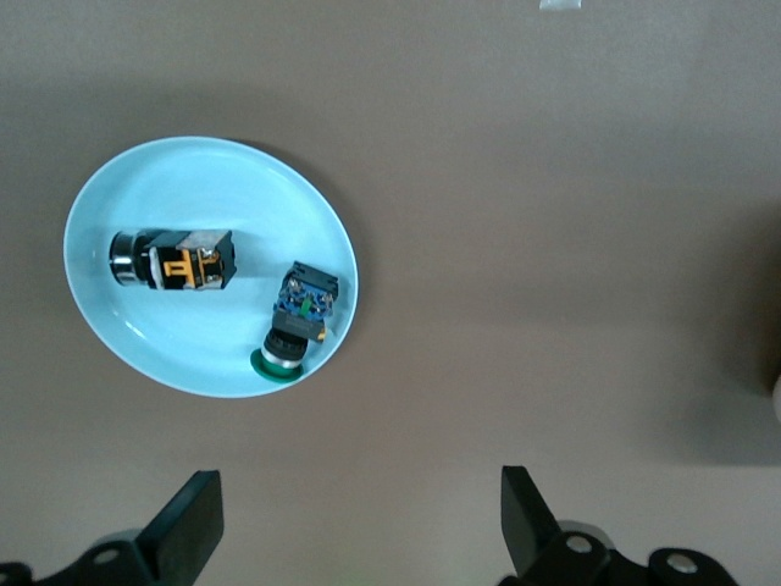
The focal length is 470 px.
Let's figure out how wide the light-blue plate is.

around 18.6 centimeters

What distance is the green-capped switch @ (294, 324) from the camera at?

around 31.2 centimeters

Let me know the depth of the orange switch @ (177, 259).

around 28.2 centimeters

